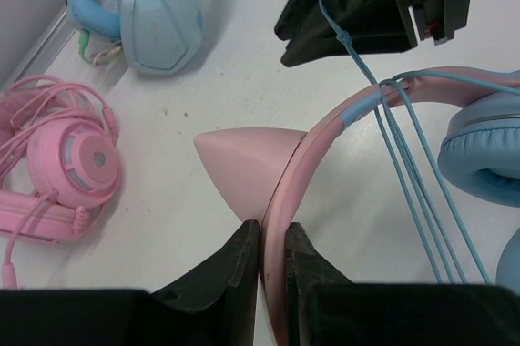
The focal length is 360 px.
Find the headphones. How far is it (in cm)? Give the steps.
Pixel: (158, 21)
Endpoints: (72, 20), (202, 20)
Apparent size = 202 - 72 = 130 px
Actual size ~ 14.7 cm
Distance from the camera = focal length * actual size / apparent size = 360 * 14.7 / 130 = 40.7 cm
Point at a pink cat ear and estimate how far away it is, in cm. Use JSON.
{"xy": [245, 160], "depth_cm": 15.3}
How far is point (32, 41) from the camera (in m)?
0.508
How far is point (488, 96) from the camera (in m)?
0.167
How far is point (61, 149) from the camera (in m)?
0.357
